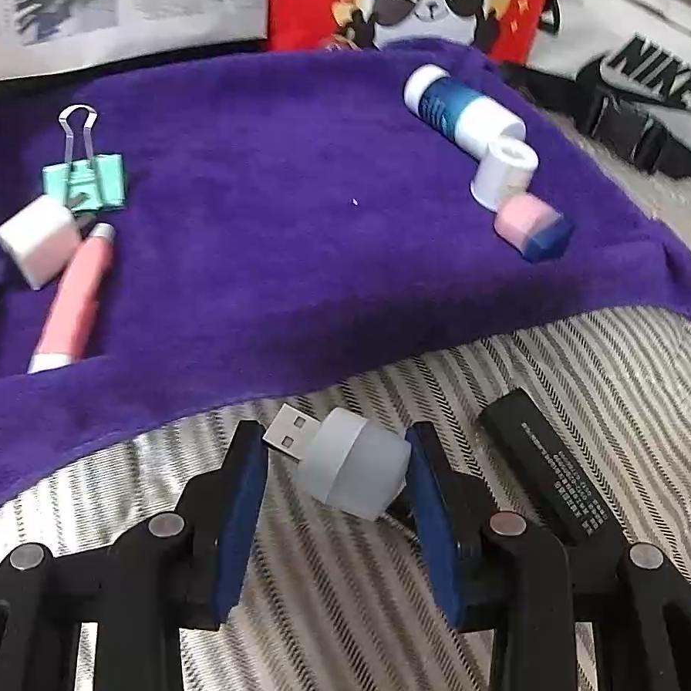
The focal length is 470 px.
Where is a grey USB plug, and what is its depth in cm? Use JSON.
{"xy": [347, 458], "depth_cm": 10.6}
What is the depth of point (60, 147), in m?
0.230
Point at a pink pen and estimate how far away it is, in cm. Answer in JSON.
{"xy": [73, 304], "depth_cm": 16.0}
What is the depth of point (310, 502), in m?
0.144
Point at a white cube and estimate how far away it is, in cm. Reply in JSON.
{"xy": [38, 242], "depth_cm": 16.6}
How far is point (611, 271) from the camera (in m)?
0.181
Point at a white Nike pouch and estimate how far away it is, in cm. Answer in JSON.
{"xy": [667, 65], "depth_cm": 28.5}
